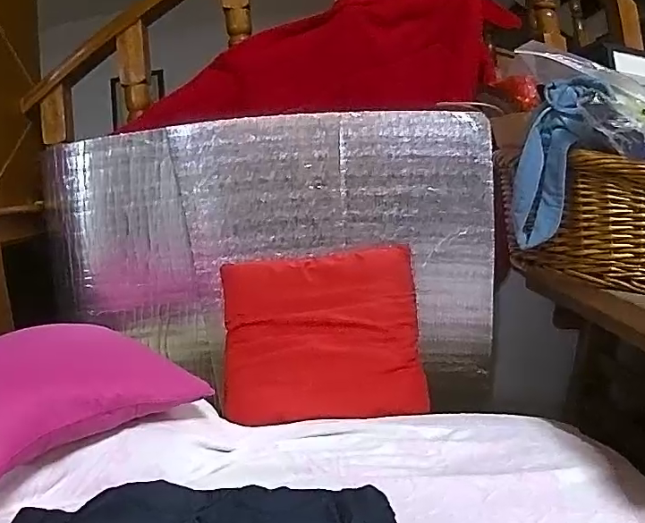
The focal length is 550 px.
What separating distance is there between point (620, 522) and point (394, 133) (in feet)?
2.859

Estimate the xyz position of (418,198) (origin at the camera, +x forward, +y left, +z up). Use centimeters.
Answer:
(119.8, -20.9, 14.4)

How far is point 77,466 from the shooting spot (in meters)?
0.733

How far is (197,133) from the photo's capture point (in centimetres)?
117.7

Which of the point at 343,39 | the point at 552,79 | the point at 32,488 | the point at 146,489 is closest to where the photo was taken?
the point at 146,489

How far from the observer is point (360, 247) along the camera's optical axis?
4.023ft

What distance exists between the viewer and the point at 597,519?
0.586m

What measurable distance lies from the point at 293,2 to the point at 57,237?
11.465 ft

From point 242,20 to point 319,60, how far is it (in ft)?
0.735

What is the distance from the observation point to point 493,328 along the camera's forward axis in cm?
123.9

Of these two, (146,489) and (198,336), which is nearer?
(146,489)

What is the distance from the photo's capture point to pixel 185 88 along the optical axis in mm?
1188

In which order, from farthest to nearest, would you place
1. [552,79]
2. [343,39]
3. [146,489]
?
[343,39] > [552,79] > [146,489]

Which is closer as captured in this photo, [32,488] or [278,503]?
[278,503]

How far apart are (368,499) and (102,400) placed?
1.369 ft

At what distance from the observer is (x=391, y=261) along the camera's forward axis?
1191mm

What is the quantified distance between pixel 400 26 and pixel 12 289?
1047 mm

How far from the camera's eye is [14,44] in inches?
45.52

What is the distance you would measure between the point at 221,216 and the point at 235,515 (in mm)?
790

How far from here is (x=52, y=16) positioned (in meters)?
3.615

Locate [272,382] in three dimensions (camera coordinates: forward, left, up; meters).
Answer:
(1.018, 0.094, -0.227)

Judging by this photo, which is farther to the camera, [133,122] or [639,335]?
[133,122]

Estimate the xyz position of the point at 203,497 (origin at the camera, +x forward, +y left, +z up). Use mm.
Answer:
(549, 128, -255)
